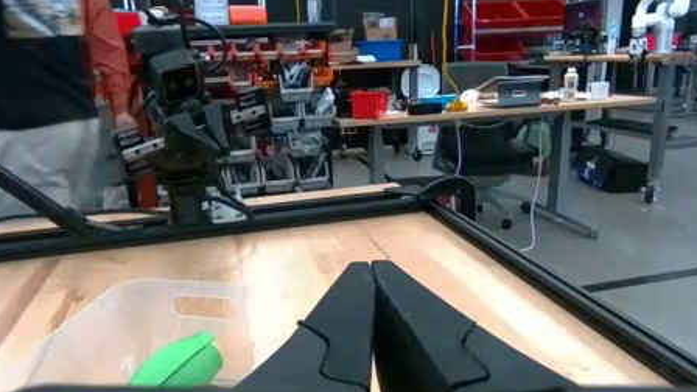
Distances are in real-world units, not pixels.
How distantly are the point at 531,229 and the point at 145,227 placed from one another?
2672 millimetres

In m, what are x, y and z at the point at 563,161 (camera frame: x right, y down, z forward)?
(1.301, -0.212, 3.119)

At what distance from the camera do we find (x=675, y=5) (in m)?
3.08

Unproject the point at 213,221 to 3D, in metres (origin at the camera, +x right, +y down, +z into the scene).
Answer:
(-0.198, 0.038, 0.727)

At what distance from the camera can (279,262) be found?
62.9cm

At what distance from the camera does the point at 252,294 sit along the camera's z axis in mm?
543

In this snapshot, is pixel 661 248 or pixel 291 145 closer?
pixel 291 145

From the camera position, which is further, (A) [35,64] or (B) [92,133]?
(B) [92,133]

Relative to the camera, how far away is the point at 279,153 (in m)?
2.33

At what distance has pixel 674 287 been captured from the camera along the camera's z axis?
2.27 metres

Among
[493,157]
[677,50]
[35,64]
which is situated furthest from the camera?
[677,50]

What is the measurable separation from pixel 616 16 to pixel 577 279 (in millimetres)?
3547

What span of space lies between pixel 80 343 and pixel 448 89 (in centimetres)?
278.6

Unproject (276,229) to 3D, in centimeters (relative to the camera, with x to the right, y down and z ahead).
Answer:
(-10.8, 5.0, 74.1)

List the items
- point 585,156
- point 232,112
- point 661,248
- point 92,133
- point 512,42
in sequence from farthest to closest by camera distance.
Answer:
1. point 512,42
2. point 585,156
3. point 661,248
4. point 92,133
5. point 232,112

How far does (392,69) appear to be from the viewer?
3.80 m

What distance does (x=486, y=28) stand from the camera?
428.6 cm

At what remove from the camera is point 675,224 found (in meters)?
2.98

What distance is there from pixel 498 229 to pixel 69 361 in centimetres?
282.3

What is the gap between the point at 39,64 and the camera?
102.0cm

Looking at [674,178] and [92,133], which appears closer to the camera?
[92,133]

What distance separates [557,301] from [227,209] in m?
0.48

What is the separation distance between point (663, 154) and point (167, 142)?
3.62 m
